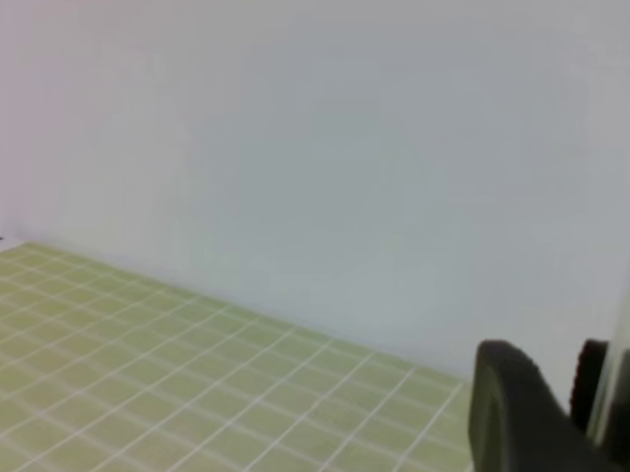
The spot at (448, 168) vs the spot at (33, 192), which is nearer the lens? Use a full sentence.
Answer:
Depth-wise, of the spot at (448, 168) and the spot at (33, 192), the nearer is the spot at (448, 168).
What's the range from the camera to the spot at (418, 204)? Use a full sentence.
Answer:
The picture puts the spot at (418, 204) at a depth of 62 centimetres.
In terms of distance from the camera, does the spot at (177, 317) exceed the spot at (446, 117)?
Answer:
Yep.
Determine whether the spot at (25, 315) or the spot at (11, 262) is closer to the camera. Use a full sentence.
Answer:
Checking the spot at (25, 315) against the spot at (11, 262), the one with less depth is the spot at (25, 315).
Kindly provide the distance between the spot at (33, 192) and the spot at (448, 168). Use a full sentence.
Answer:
The spot at (33, 192) and the spot at (448, 168) sit about 62 centimetres from each other.
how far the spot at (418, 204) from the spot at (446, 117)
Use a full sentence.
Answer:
Measured point to point, the spot at (418, 204) and the spot at (446, 117) are 8 centimetres apart.
